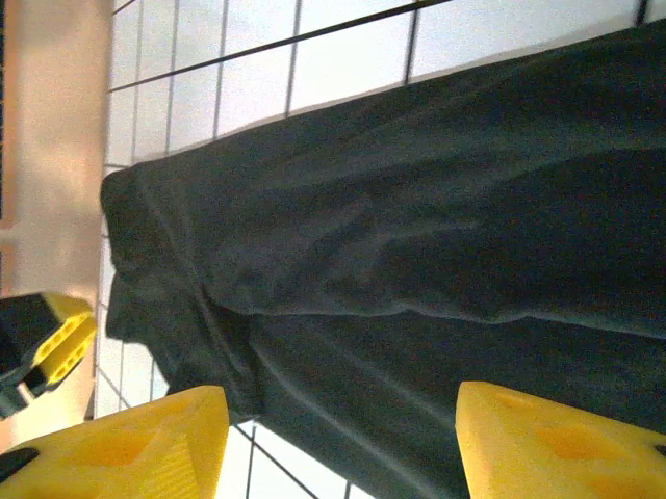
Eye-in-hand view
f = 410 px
(1) Which of the two, point <123, 208> or the black shirt at pixel <416, 208>, is further from the camera?
Solution: point <123, 208>
(2) Measure point <31, 371> to the black shirt at pixel <416, 208>, straight line. (in millimetres)
Solution: 354 mm
(3) Range to point <242, 463>? (in millimetres)
Solution: 333 mm
(4) What's the camera's distance to point <193, 374>? (in millimetres)
Solution: 346 mm
(5) What's the spatial distance between point <193, 374> and point <123, 208>? (in millimetres)
Solution: 212 mm
(6) the camera and point <31, 371> more than 200 mm apart? Answer yes or no.
Solution: yes
